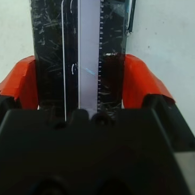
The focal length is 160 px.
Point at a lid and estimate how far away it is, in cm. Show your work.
Pixel: (80, 4)
Endpoints: (34, 39), (125, 40)
Span in pixels = sqrt((125 - 34)^2 + (40 - 39)^2) = 91 px
True span ≈ 5.7 cm
Distance from the camera = focal length * true span / span in pixels = 160 * 5.7 / 91 = 10.0 cm
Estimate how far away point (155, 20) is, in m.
0.15
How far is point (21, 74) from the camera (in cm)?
9.1
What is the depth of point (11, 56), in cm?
14.2
